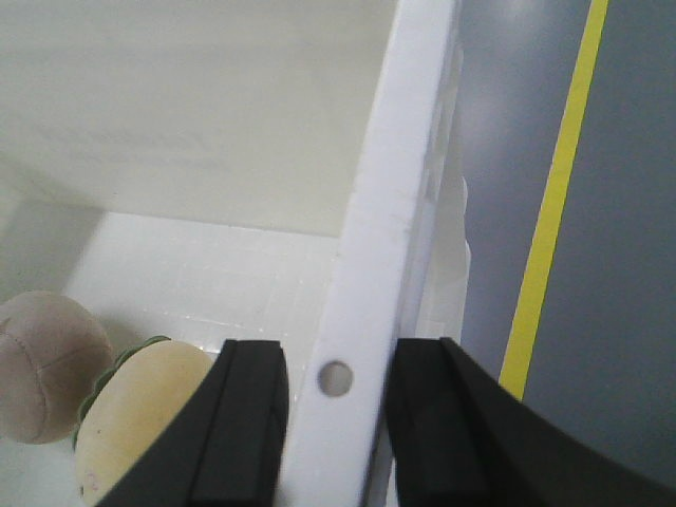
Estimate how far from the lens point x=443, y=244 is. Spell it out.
twenty-three centimetres

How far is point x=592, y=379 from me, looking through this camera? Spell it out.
one hundred twelve centimetres

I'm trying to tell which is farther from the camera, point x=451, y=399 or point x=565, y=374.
point x=565, y=374

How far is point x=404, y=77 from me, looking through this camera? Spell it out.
thirteen centimetres

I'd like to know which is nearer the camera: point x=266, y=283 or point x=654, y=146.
point x=266, y=283

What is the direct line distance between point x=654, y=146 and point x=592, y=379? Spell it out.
sixty-one centimetres

